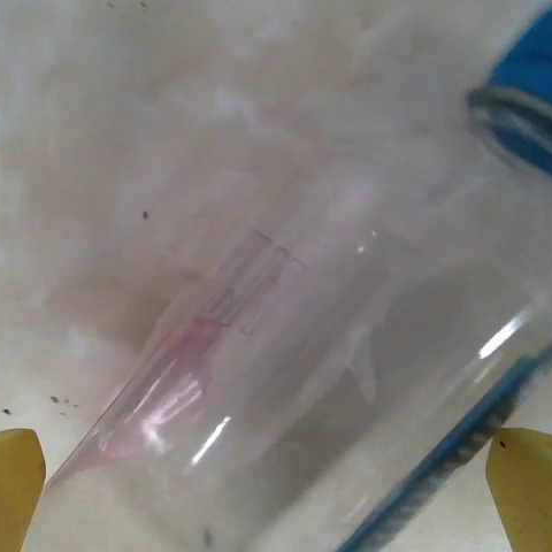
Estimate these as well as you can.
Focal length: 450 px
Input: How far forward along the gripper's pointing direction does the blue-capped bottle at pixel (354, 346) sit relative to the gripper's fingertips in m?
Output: About 0.03 meters.
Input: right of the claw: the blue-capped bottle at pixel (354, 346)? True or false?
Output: true
